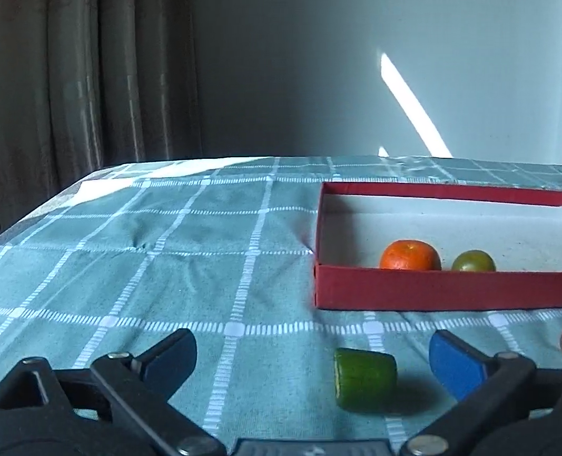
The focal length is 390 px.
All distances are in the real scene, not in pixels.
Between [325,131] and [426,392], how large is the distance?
1127mm

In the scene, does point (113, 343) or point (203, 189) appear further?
point (203, 189)

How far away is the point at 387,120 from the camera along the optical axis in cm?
116.0

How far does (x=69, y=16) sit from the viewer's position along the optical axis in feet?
2.245

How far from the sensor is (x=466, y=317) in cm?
24.3

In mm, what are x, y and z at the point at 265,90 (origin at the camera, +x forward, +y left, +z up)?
(1242, 57, 452)

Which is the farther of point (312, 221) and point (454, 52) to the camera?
point (454, 52)

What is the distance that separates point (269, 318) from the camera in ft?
0.843

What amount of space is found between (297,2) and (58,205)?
0.980 metres

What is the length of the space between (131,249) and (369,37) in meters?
1.024

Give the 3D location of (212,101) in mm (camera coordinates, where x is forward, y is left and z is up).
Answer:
(1304, 244, 438)

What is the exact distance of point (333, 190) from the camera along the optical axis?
1.364 ft

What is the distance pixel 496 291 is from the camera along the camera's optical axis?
0.237 metres

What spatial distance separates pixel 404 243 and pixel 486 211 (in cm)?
19.4

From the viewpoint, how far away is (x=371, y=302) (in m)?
0.254

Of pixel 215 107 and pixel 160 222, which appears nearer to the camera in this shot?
pixel 160 222

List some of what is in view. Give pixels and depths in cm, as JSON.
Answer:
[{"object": "red box", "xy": [430, 292], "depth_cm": 24.4}, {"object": "checked teal tablecloth", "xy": [167, 247], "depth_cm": 35.8}]

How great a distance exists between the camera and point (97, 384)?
0.273 ft
